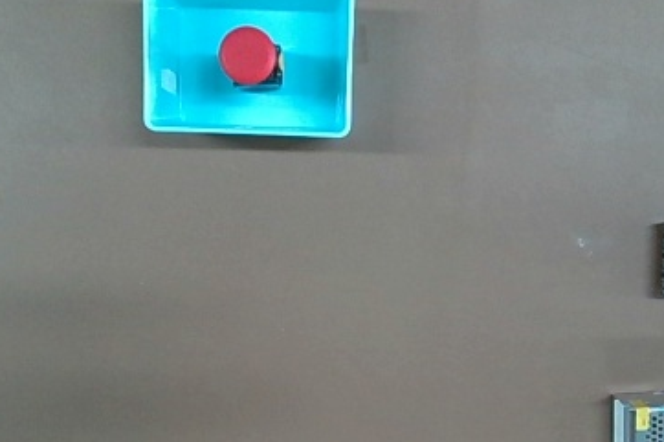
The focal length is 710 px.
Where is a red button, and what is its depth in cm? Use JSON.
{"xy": [244, 48], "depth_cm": 47.9}
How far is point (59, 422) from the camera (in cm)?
59.2
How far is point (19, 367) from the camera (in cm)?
58.4
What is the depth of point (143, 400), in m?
0.592
